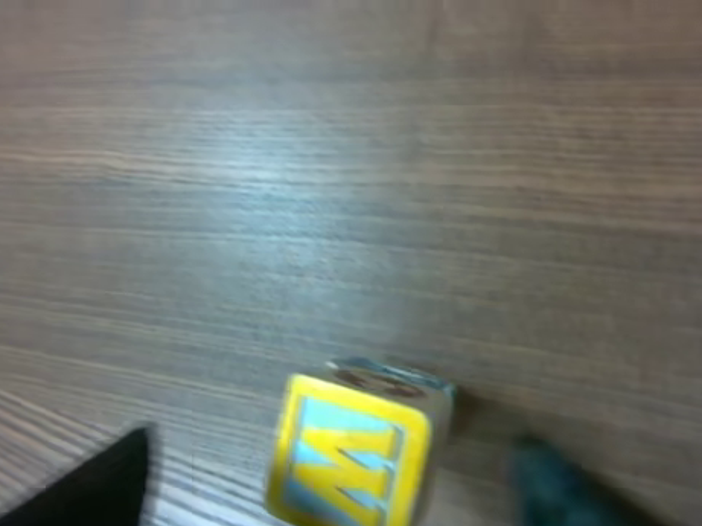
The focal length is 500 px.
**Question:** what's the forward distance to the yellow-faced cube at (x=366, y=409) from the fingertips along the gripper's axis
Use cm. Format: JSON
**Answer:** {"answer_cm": 0.6}

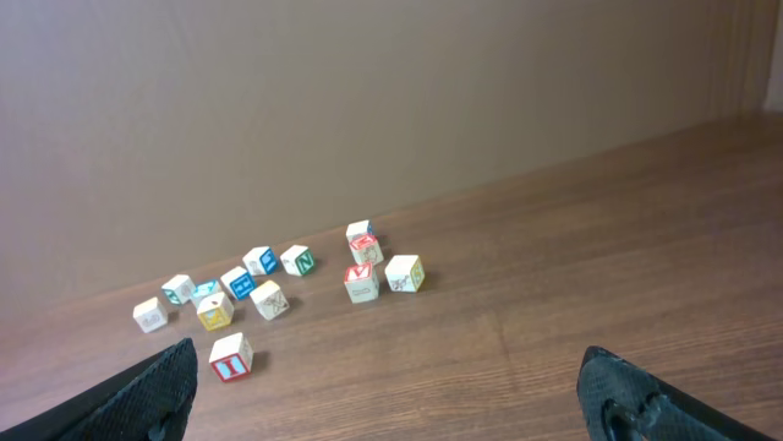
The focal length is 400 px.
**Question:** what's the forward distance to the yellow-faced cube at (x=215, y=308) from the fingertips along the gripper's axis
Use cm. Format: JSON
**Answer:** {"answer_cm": 31.5}

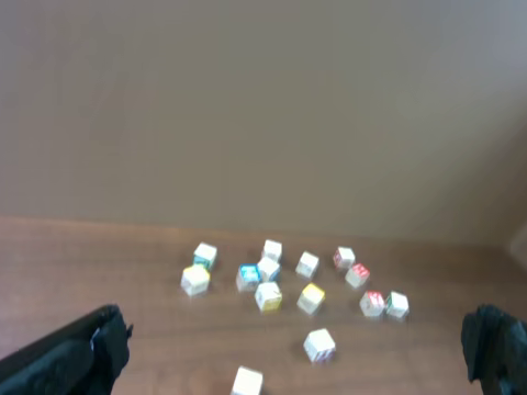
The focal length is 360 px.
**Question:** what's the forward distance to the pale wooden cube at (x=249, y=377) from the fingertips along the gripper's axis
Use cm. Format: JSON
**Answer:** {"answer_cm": 21.5}

